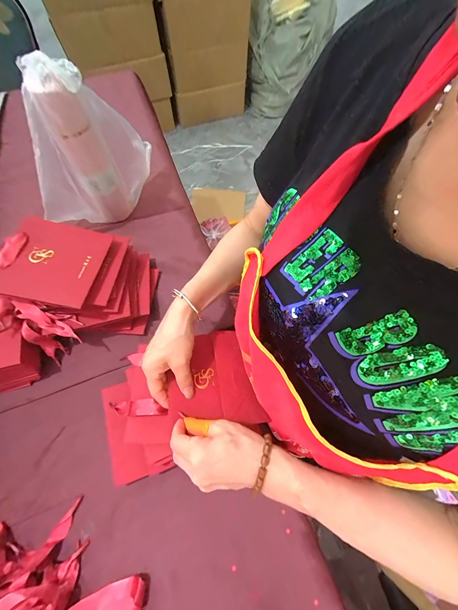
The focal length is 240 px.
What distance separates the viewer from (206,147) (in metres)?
2.142

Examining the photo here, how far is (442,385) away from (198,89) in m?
2.783

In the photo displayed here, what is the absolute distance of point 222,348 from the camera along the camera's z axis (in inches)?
14.59

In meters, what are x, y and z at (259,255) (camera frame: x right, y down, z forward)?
(0.026, -0.042, 0.206)

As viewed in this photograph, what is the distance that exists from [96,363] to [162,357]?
0.211m

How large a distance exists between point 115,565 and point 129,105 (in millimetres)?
1192

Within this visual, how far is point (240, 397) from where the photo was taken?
345 millimetres

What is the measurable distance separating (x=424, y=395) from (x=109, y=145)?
0.586 meters

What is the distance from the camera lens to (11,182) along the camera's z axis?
2.080 feet

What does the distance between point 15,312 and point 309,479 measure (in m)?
0.458

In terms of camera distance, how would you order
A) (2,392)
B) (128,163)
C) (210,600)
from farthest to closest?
1. (128,163)
2. (2,392)
3. (210,600)

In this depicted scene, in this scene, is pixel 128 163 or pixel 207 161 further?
pixel 207 161

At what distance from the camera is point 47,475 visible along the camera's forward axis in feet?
1.206

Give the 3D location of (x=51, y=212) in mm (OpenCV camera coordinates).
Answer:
(-348, -181, 471)

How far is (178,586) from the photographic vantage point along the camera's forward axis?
0.326 m

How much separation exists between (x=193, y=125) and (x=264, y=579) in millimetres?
2911

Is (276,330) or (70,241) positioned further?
(70,241)

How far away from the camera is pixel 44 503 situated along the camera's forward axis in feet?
1.147

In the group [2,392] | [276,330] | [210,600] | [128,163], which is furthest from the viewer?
[128,163]

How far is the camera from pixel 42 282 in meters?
0.403

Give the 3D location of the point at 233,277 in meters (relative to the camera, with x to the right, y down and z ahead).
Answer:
(0.007, -0.040, 0.350)

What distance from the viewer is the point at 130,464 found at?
0.325m

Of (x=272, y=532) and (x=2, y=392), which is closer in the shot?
(x=272, y=532)
